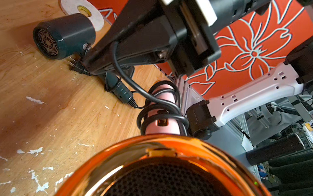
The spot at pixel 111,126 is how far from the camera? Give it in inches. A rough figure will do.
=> around 14 inches
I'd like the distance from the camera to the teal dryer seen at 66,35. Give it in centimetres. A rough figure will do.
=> around 34 centimetres
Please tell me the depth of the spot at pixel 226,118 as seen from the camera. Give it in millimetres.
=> around 380 millimetres
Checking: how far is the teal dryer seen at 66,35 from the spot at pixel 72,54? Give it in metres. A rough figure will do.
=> around 0.04 metres
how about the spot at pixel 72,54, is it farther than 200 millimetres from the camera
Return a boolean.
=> true
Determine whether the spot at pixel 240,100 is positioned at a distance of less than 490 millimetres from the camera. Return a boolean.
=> true
